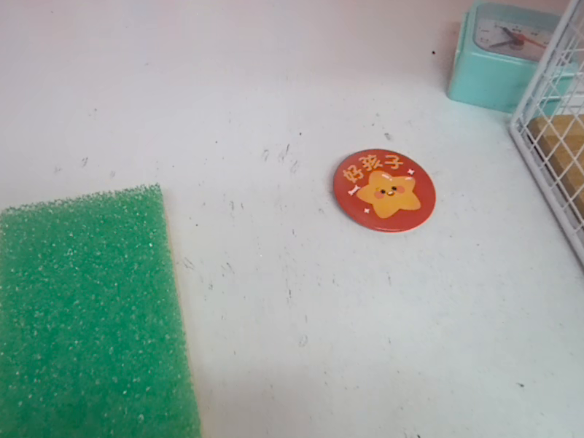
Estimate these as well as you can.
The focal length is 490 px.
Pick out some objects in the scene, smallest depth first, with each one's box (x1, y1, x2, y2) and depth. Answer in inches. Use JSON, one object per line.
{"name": "red round badge", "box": [333, 149, 436, 232], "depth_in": 9.4}
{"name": "turquoise alarm clock", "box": [448, 1, 575, 113], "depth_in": 10.7}

